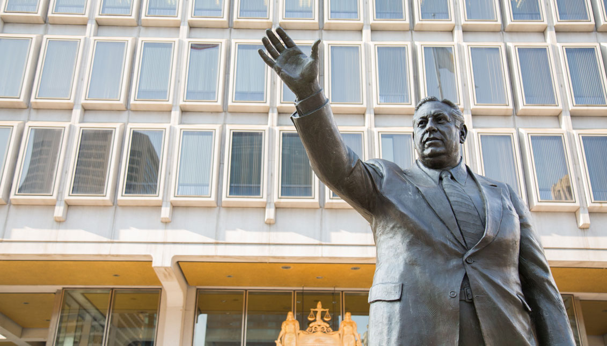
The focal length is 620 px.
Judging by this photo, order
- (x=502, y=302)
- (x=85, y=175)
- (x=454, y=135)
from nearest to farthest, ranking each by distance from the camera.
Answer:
(x=502, y=302), (x=454, y=135), (x=85, y=175)

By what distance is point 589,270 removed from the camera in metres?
16.9

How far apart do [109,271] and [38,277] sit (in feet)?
7.92

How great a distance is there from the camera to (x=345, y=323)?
18.4 metres

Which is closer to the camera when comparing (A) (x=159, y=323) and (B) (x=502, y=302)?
(B) (x=502, y=302)

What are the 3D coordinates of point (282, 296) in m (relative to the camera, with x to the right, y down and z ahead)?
(-0.63, 3.74, 18.89)

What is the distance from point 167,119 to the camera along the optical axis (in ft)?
59.0

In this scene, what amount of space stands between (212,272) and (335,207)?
159 inches

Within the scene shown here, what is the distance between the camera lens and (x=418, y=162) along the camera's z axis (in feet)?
11.8

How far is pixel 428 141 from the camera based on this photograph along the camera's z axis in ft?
11.4

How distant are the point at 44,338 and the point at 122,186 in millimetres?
12343

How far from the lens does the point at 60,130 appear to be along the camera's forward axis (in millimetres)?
17422

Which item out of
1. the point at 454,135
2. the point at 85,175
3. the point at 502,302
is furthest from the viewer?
the point at 85,175

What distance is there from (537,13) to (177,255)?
42.5 feet

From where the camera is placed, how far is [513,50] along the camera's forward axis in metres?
18.7

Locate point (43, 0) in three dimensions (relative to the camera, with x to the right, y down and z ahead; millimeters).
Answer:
(-7842, -5217, 18844)

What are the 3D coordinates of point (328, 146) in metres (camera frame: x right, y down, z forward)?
(0.13, -0.13, 3.12)

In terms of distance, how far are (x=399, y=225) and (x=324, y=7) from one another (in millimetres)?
16942

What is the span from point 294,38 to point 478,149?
6.47 meters

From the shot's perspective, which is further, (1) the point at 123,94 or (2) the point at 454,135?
(1) the point at 123,94

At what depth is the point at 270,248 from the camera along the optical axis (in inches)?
641

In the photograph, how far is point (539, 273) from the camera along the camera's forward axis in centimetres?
320

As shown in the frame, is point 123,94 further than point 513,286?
Yes
